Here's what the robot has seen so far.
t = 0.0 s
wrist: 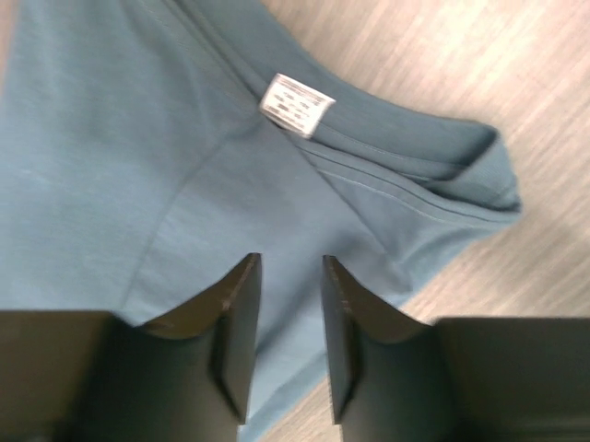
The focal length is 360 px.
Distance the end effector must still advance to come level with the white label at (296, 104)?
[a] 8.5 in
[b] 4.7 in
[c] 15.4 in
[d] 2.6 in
d
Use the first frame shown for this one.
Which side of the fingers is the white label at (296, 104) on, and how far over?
0.1 in to the right.
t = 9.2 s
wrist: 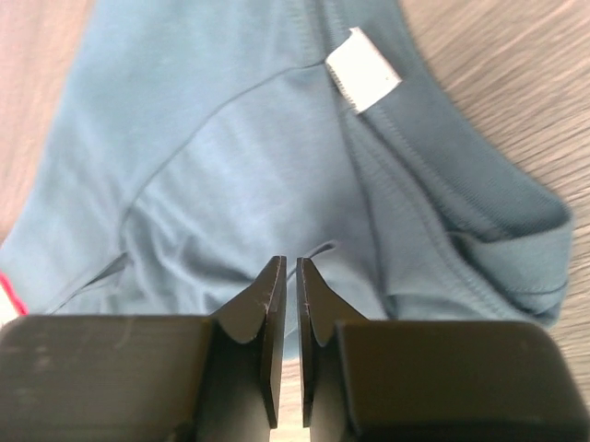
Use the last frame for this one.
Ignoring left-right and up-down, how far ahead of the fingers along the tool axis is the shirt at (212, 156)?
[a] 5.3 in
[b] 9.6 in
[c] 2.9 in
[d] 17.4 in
c
